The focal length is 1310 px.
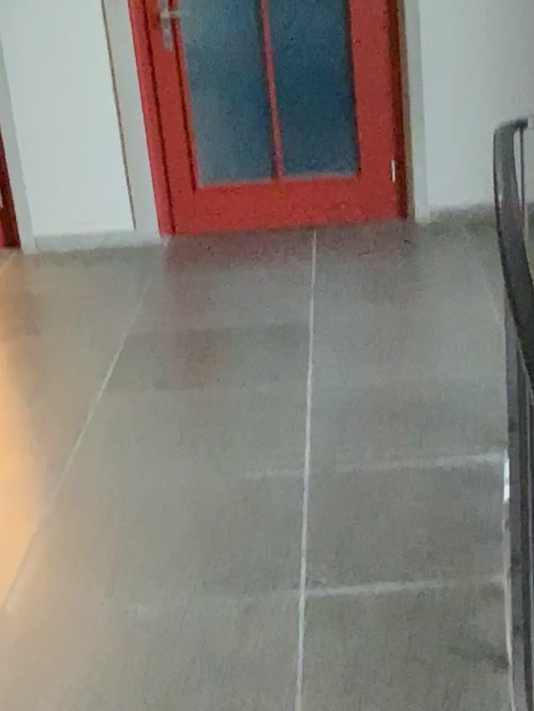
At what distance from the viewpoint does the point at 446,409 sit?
4048mm

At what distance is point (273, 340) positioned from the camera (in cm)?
479

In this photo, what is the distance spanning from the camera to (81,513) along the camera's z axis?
3578 millimetres

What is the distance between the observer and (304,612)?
2.98 m

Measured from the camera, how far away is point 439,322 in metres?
4.81

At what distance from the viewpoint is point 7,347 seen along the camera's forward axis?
4.98 meters

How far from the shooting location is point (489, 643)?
2.76 meters

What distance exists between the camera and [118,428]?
163 inches

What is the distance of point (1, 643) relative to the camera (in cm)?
298
